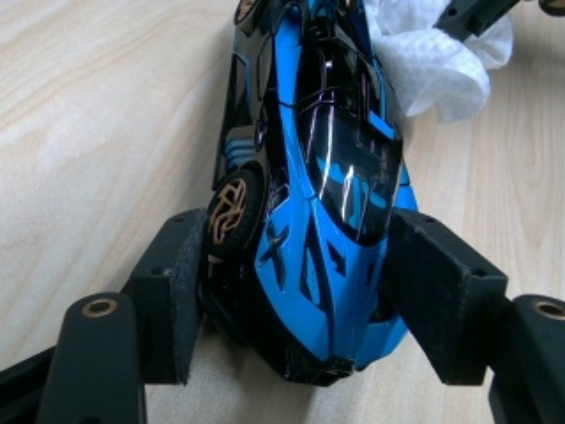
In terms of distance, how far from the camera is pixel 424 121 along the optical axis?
0.192m

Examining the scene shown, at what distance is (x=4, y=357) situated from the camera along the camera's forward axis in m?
0.088

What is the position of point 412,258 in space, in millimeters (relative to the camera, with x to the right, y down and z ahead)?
(28, 10, 83)

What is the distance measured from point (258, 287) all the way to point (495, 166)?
0.165 m

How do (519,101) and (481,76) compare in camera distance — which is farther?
(519,101)

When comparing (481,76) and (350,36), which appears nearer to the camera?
(350,36)

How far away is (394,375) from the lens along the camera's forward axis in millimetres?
121

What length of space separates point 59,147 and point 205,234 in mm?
66

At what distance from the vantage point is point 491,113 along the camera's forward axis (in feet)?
0.708

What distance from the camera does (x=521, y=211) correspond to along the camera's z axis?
18.3 centimetres

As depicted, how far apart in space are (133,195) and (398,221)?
8.0 cm

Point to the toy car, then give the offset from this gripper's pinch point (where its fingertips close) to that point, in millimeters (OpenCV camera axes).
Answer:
(315, 193), offset (3, -12, -32)

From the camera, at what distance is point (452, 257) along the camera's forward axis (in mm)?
72

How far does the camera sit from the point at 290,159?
8.2 centimetres

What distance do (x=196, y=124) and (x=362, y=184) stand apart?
3.04 inches

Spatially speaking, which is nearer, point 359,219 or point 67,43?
point 359,219

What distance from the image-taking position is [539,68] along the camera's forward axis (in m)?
0.265

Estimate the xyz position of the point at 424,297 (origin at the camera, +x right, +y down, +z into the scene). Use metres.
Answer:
(0.029, 0.017, 0.079)
